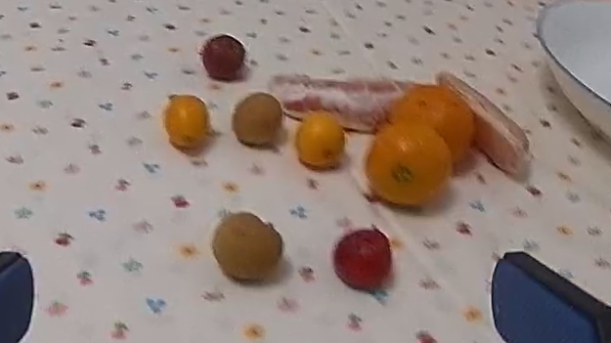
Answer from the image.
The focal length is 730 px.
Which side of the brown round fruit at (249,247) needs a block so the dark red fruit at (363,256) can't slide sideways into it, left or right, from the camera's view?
Right.
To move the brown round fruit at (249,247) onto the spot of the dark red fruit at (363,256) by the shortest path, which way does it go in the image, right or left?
Right.
